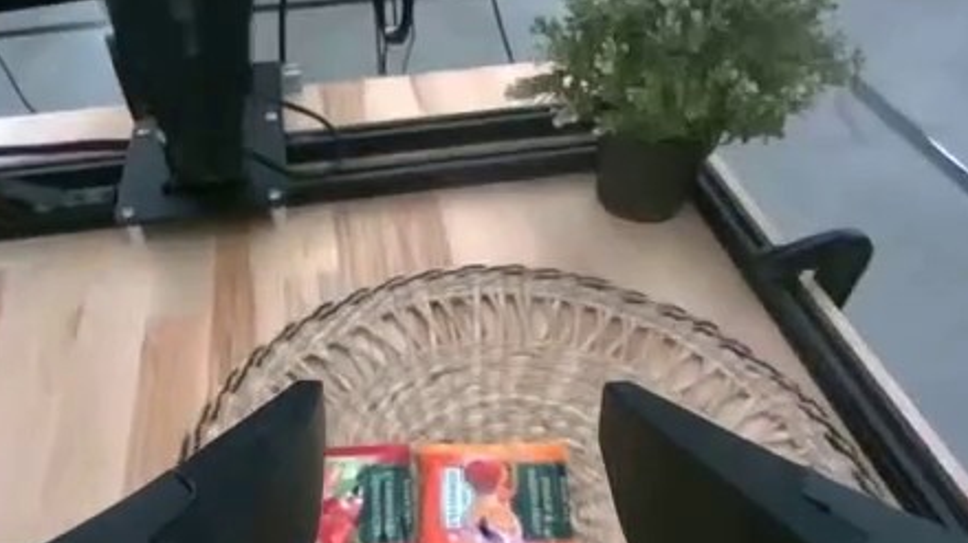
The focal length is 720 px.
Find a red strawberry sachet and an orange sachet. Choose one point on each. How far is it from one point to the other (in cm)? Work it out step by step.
Red strawberry sachet: at (366, 497), depth ≈ 36.6 cm
Orange sachet: at (493, 486), depth ≈ 36.3 cm
Difference across the image ≈ 6.5 cm
Depth difference = 36.6 - 36.3 = 0.3 cm
Total distance = √(difference across the image² + depth difference²) = √(6.5² + 0.3²) = 6.5 cm
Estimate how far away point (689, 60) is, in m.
0.39
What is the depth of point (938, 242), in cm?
182.1
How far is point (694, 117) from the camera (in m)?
0.40
